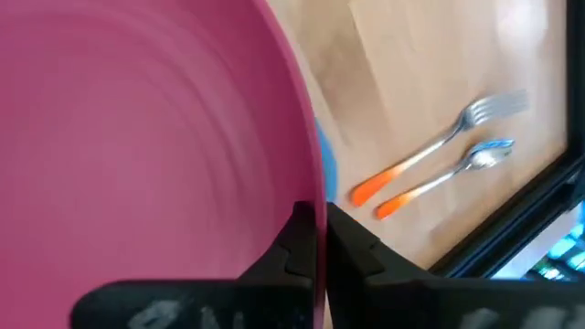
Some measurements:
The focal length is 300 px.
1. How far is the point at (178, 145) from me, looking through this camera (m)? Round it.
I'd say 0.14 m.
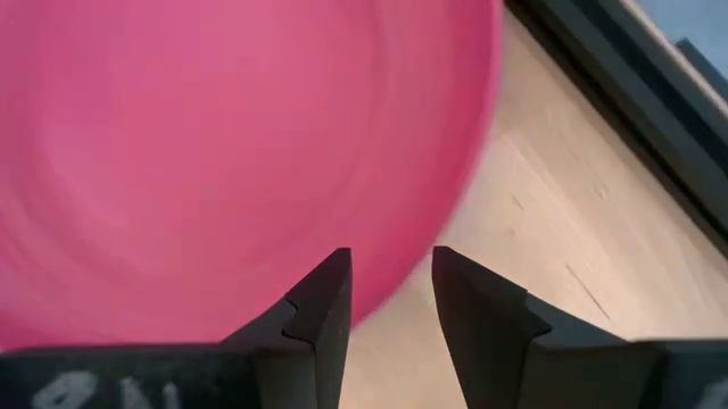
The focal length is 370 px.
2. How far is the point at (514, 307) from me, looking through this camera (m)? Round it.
I'd say 0.07 m.
